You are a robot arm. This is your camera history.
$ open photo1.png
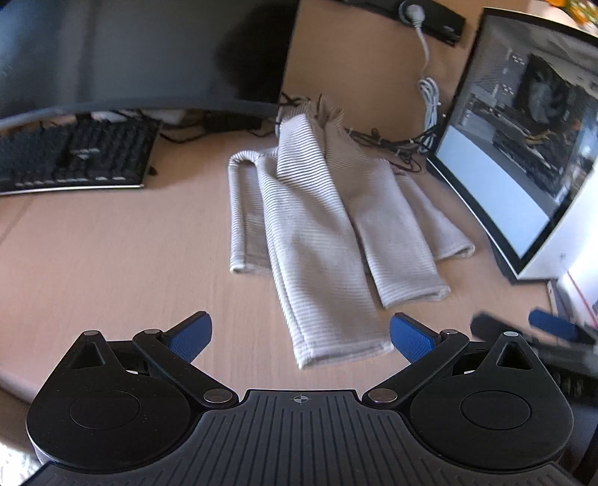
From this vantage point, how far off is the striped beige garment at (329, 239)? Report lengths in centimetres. 27.3 cm.
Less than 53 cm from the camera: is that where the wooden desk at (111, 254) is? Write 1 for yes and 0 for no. 1
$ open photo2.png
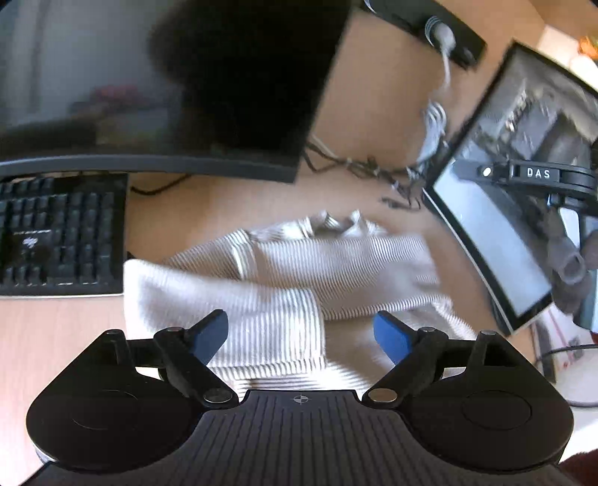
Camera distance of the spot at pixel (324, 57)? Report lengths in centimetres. 18.9 cm.
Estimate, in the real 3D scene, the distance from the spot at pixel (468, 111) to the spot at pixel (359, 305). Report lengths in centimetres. 51.7 cm.
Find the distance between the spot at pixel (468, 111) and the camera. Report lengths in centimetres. 48.8 cm.
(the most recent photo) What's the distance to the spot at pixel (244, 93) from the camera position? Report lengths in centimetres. 19.1 cm.
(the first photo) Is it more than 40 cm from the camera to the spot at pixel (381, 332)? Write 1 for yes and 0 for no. 0
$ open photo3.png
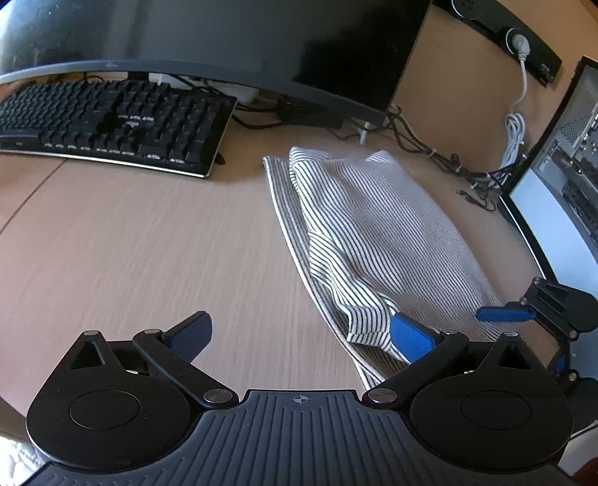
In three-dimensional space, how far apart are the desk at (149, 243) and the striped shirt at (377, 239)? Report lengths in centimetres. 19.9 cm.
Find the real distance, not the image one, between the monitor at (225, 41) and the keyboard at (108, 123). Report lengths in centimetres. 15.7 cm.
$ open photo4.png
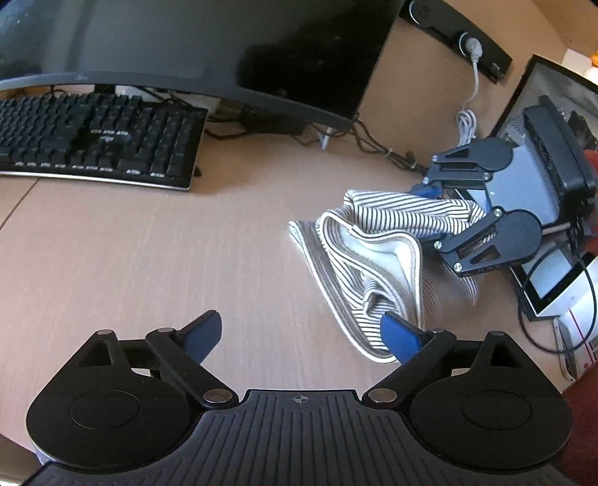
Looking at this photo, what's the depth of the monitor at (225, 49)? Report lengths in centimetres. 23.7 cm.
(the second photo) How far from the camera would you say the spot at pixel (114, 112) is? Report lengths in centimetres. 15.8 cm.
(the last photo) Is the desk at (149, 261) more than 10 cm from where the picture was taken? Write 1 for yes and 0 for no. 1
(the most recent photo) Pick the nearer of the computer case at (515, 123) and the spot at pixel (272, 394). The spot at pixel (272, 394).
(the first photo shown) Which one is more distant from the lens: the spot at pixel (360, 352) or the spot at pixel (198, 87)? The spot at pixel (198, 87).
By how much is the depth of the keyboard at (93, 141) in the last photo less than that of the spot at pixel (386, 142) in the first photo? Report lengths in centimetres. 34.0 cm.
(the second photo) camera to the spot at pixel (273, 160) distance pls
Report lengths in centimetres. 24.3 cm.
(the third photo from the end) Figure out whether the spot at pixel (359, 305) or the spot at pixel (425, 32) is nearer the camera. The spot at pixel (359, 305).
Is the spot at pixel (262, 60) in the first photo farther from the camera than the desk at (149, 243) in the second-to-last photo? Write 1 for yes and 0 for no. 1
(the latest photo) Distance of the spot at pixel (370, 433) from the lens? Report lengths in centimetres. 4.7 cm.
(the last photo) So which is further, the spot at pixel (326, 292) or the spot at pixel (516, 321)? The spot at pixel (516, 321).
